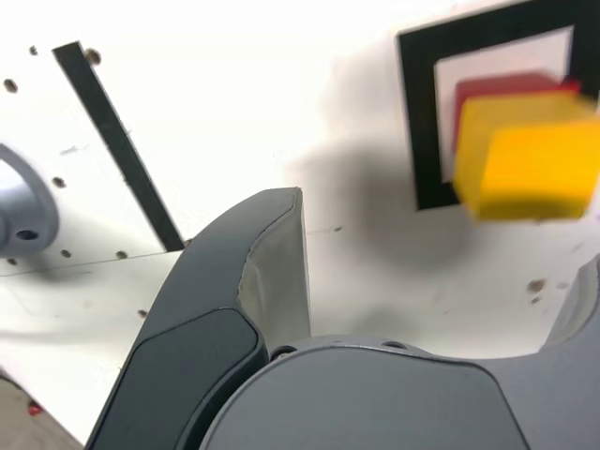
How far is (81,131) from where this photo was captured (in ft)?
0.78

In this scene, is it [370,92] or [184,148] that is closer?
[370,92]

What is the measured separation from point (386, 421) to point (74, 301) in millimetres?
361

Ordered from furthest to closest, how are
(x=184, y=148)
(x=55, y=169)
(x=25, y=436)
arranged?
(x=25, y=436) → (x=55, y=169) → (x=184, y=148)

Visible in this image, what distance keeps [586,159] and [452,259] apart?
133mm

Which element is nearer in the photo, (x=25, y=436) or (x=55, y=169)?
(x=55, y=169)

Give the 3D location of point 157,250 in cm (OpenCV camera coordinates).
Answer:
(-10.9, 2.0, 28.6)

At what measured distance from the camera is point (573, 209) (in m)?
0.14

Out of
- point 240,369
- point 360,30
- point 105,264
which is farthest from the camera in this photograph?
point 105,264

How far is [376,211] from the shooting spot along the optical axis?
242 mm

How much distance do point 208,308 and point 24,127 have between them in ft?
0.81

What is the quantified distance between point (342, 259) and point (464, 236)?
8.4 cm

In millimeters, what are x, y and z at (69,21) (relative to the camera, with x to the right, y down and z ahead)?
(-127, -114, 202)

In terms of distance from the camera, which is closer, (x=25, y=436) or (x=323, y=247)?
(x=323, y=247)

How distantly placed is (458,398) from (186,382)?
0.143 feet

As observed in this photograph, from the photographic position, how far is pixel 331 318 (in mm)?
300

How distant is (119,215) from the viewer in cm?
27.2

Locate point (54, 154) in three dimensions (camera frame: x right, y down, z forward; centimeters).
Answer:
(-16.7, -4.9, 25.0)

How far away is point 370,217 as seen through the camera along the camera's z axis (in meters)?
0.24

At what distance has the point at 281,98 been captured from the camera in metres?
0.21

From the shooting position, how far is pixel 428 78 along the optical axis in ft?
0.64

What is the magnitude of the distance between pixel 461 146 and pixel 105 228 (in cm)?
25.3

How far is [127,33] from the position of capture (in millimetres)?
201
